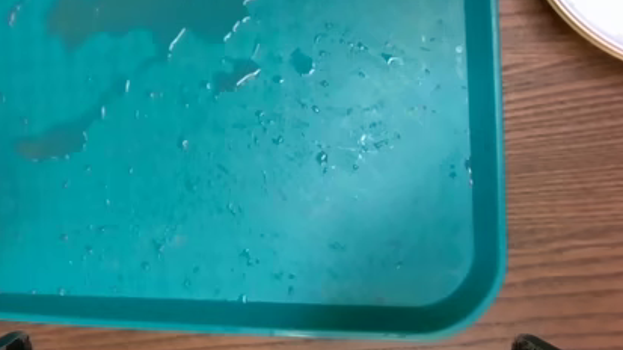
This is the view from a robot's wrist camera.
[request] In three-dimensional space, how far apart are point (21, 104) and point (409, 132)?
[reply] Around 26.6 cm.
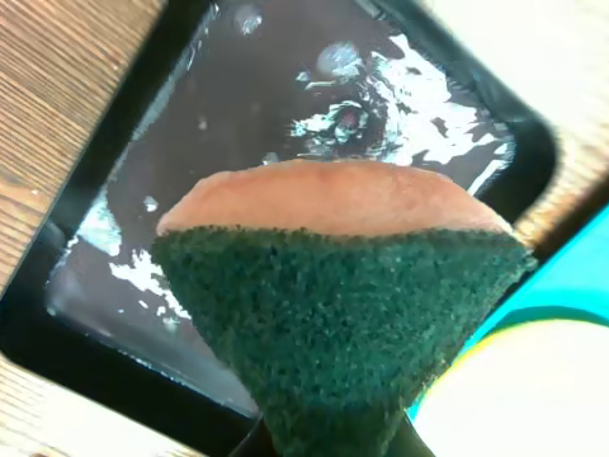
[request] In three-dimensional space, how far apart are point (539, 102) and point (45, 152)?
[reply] Around 27.4 cm.
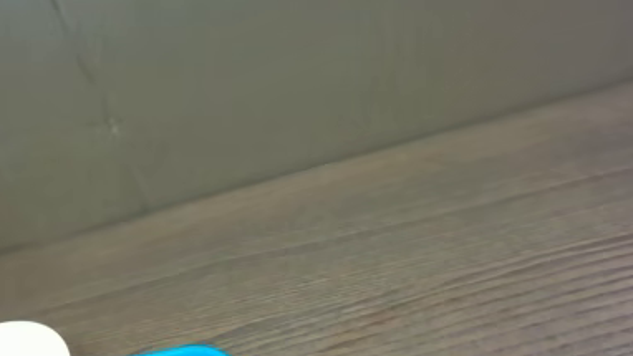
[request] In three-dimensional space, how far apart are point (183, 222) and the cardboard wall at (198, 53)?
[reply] Around 18.3 cm.
